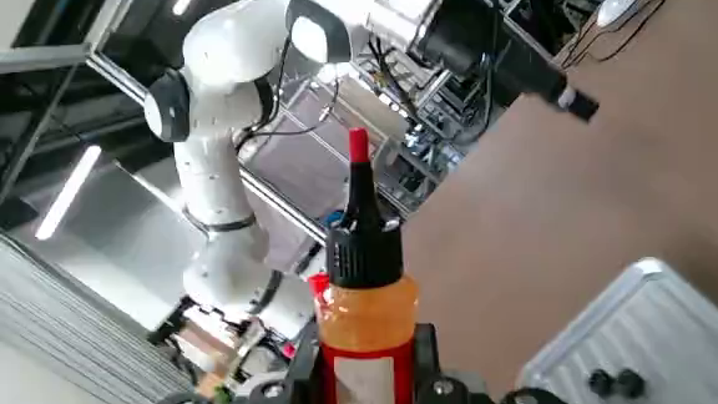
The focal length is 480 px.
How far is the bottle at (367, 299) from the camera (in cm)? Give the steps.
Physical size ≈ 2.8 cm
Endpoints: (315, 299), (416, 299)
Size in the image = 416 - 315 = 101 px
Distance = focal length × physical size / size in the image = 480 × 2.8 / 101 = 13.3 cm
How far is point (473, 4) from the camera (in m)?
0.444
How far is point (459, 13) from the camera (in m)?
0.439
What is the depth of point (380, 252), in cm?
12.6
